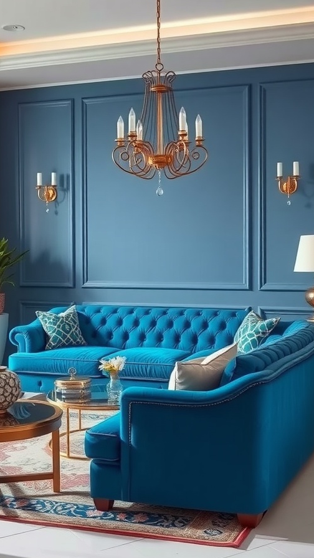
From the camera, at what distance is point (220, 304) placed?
20.4ft

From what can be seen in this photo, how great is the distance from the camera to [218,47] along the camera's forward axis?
5568 millimetres

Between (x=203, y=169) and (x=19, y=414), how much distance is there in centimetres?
340

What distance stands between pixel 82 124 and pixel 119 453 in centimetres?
416

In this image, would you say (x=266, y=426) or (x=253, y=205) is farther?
(x=253, y=205)

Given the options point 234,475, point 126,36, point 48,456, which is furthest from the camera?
point 126,36

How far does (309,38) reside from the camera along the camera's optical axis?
17.5 feet

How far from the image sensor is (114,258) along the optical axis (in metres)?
6.60

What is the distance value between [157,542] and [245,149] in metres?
3.94

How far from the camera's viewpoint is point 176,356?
534 centimetres

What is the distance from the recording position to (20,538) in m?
2.99

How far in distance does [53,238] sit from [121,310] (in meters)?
1.19

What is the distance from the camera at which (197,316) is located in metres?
5.84

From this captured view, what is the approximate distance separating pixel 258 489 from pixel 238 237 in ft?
11.1

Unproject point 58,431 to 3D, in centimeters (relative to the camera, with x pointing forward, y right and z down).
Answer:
(355, -50, 76)

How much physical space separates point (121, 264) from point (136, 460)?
352cm

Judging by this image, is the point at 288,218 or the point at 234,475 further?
the point at 288,218

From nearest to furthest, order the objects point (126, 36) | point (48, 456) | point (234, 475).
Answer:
1. point (234, 475)
2. point (48, 456)
3. point (126, 36)

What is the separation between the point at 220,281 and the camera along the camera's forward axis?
623 centimetres

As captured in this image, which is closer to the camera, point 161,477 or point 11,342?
point 161,477

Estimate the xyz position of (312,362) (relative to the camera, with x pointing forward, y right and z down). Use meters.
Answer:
(4.00, 0.88, 0.47)

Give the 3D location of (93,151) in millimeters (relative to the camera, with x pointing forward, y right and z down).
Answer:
(6655, -594, -1196)

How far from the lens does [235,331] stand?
221 inches
